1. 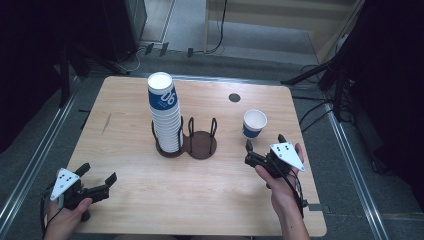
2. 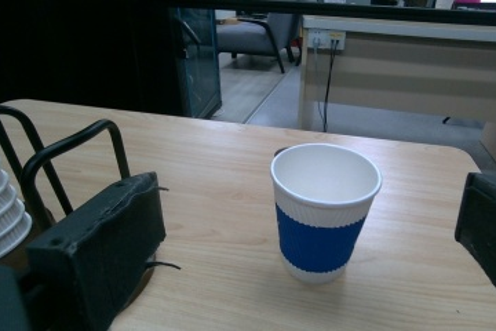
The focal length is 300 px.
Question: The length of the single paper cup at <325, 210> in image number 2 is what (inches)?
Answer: 4.3 inches.

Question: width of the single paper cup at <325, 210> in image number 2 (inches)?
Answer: 2.4 inches.

